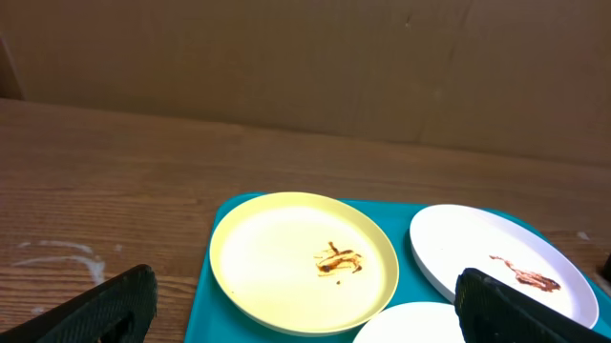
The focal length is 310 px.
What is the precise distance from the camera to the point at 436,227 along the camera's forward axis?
387 mm

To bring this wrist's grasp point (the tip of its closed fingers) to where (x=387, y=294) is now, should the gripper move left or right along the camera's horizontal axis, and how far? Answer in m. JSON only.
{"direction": "right", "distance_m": 0.074}

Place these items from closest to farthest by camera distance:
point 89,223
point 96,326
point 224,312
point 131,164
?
point 96,326
point 224,312
point 89,223
point 131,164

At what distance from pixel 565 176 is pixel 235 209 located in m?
0.664

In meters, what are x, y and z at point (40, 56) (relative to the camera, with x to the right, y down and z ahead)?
(-0.469, -0.204, 0.540)

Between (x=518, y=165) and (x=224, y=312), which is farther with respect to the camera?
(x=518, y=165)

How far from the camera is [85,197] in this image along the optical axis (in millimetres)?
362

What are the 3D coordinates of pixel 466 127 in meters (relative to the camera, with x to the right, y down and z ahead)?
(0.329, -0.094, 0.637)

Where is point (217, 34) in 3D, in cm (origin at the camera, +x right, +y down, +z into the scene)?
(-15.3, -23.5, 52.6)

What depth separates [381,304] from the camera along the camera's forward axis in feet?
0.888

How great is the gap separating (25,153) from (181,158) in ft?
0.667

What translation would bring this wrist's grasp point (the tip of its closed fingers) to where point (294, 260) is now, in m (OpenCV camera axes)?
(-0.012, 0.056, 0.220)

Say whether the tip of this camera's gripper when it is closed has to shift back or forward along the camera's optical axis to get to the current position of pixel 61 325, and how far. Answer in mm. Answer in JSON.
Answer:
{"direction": "back", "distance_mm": 35}

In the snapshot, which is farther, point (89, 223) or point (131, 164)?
point (131, 164)

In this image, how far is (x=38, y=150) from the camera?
433 millimetres

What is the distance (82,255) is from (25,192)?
0.463 ft

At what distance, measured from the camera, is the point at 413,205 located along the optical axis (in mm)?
436

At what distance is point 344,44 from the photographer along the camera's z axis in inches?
21.25

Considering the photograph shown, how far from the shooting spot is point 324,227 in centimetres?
36.4

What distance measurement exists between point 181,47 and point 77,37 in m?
0.176

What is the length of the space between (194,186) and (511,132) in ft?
2.085

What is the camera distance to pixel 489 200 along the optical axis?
492 millimetres

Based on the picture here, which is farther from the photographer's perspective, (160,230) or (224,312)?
(160,230)

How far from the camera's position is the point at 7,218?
31.6 cm

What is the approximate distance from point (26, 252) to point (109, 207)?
0.083 m

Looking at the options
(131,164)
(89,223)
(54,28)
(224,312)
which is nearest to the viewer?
(224,312)

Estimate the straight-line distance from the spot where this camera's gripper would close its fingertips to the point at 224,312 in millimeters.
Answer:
194
